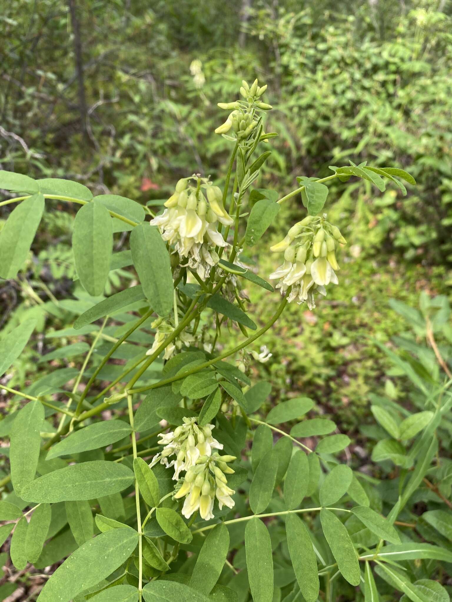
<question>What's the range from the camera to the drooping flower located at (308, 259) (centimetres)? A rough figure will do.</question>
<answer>18 cm</answer>
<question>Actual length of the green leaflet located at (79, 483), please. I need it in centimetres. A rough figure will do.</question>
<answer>4 cm</answer>
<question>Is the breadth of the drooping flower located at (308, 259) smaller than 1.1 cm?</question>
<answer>No</answer>
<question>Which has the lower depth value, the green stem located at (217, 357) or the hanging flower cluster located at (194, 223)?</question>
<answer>The hanging flower cluster</answer>
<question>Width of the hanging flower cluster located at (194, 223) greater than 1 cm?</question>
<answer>Yes</answer>
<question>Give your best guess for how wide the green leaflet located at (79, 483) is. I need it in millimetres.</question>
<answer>13 mm</answer>
